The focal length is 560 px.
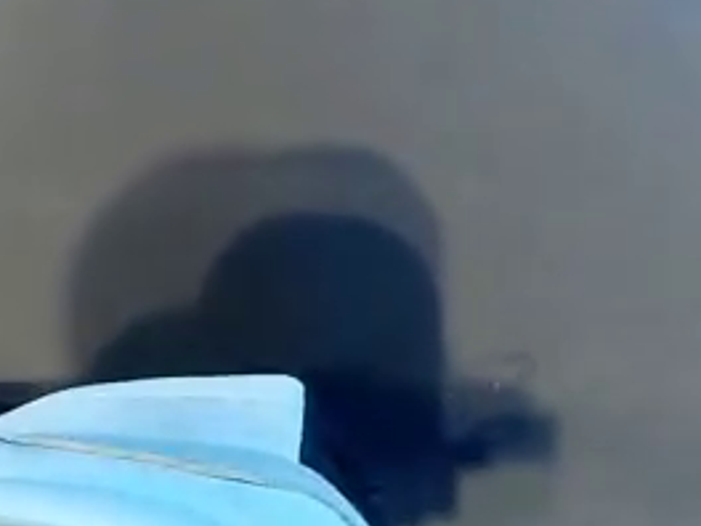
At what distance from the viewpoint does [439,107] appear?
0.575 feet

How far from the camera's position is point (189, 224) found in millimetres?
167

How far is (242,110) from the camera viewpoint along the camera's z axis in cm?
17.2

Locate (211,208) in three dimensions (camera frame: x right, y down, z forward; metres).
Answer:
(-0.042, -0.017, 0.167)

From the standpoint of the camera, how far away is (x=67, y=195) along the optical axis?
166 mm

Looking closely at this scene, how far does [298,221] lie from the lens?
0.168 meters

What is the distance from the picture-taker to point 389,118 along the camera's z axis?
0.174 meters

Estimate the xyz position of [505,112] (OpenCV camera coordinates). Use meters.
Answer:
(0.050, -0.051, 0.176)

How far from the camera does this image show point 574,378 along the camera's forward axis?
0.167 meters

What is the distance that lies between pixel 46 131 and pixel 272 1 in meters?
0.087

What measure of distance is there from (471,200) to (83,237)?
122 millimetres

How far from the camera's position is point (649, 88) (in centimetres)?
18.2

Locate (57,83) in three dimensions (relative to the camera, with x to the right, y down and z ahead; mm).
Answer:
(-102, -65, 170)

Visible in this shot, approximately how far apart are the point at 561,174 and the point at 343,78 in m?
0.077

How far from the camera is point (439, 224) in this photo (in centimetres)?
17.1

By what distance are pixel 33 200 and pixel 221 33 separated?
0.269ft

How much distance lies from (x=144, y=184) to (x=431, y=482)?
128 millimetres

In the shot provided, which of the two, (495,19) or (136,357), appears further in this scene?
(495,19)

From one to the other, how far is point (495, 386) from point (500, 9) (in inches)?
5.16
